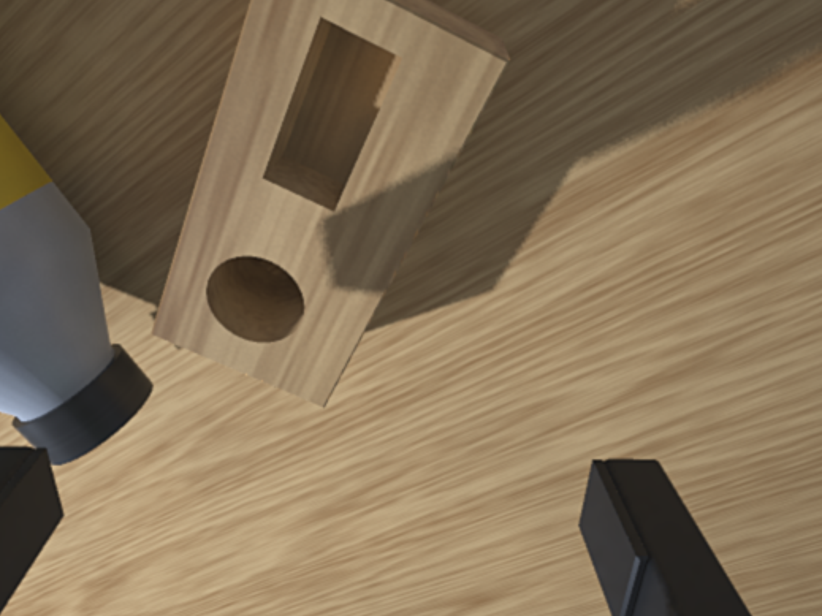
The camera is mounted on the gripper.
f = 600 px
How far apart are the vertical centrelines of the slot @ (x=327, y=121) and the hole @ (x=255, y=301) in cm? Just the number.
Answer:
4.2
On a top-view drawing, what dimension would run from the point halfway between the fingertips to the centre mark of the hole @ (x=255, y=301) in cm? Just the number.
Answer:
2.7
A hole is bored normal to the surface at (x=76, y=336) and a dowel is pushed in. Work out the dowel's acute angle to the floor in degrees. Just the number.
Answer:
14
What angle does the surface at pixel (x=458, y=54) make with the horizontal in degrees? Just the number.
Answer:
0
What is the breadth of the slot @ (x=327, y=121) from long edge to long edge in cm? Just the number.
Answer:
1.5
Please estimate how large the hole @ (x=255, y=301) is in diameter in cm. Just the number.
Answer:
2.2
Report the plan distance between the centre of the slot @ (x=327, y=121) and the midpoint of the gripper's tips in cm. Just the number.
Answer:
5.6
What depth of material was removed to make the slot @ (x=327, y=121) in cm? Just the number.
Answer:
1.5
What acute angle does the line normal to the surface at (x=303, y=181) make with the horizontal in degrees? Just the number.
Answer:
0
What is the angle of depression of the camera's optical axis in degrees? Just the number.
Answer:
59
